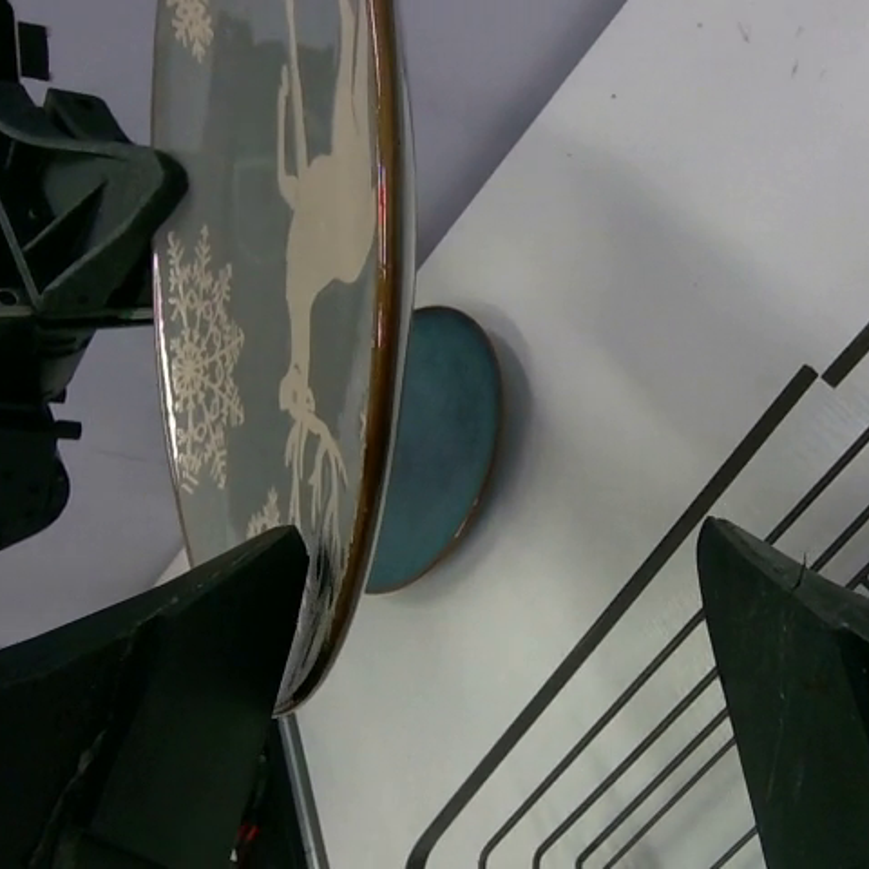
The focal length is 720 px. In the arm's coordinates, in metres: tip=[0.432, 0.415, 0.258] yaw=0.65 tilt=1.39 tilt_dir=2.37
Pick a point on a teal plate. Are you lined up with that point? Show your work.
Teal plate: pixel (442, 442)
Going straight down, the gripper lands at: (844, 662)
Gap right in the picture ≈ -0.240 m
Gap up in the picture ≈ 0.177 m
Picture right, in the arm's axes = (cos(yaw), sin(yaw)) = (cos(0.65), sin(0.65)) = (0.796, 0.605)
Picture up, in the arm's axes = (-sin(yaw), cos(yaw)) = (-0.605, 0.796)
Move = gap right × picture right + gap up × picture up = -0.240 × (0.796, 0.605) + 0.177 × (-0.605, 0.796) = (-0.298, -0.004) m
New position = tip + move = (0.432, 0.415) + (-0.298, -0.004) = (0.134, 0.411) m
Distance to move = √((-0.298)² + (-0.004)²) = 0.298 m
Lined up (within 0.02 m)? 0.298 ≥ 0.02, so no
